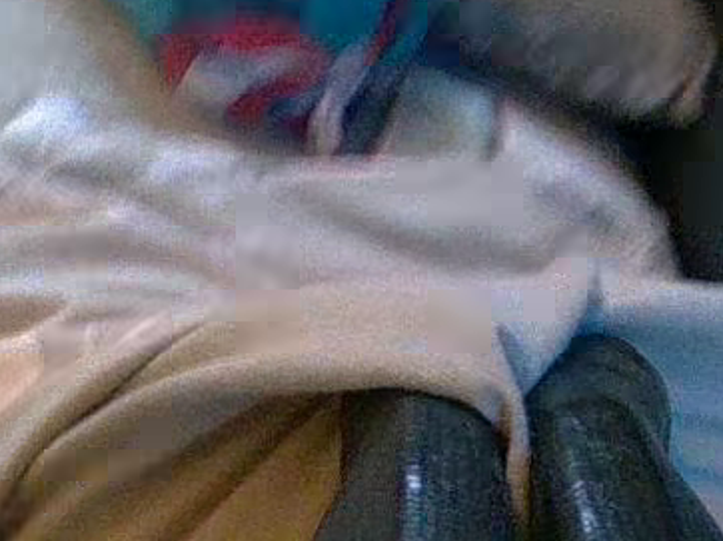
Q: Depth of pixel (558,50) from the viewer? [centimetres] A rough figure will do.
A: 74 cm
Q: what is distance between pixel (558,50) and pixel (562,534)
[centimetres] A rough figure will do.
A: 73 cm
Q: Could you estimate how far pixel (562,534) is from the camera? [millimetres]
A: 59 mm
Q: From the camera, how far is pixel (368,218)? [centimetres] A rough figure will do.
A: 41 cm
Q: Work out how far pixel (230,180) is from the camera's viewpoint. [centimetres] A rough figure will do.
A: 39 cm
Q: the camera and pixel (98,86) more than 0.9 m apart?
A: No
